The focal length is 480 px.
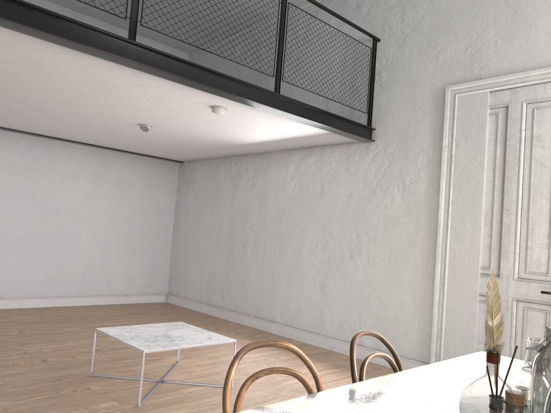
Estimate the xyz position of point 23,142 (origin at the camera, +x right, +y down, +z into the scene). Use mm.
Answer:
(-3553, -966, 6740)

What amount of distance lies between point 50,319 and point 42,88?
3.16 m

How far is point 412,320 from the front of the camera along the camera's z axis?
4903mm

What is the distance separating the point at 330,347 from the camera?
561 centimetres

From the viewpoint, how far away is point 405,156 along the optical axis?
5148 mm

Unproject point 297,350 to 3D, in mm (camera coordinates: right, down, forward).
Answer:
(79, 495, 1683)

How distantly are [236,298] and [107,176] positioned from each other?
2.85 m

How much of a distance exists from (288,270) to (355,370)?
4491mm

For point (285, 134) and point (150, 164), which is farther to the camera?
point (150, 164)

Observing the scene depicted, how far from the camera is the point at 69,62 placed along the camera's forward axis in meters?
3.59

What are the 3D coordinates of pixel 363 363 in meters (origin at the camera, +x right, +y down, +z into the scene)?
(0.34, 0.59, 1.84)

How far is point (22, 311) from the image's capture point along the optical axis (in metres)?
6.52

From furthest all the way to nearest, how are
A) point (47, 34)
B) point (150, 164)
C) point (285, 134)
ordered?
1. point (150, 164)
2. point (285, 134)
3. point (47, 34)

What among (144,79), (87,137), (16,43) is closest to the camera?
(16,43)

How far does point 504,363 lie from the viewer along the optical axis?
2191mm

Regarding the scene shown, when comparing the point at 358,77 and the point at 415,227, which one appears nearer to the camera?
the point at 415,227

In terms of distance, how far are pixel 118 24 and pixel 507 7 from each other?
569cm

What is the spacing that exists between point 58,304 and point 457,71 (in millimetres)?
6197

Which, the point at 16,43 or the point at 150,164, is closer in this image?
the point at 16,43

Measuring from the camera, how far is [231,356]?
4.96m

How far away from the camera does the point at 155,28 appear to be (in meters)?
7.60

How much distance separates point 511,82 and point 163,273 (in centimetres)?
612

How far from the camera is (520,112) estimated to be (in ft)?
14.3
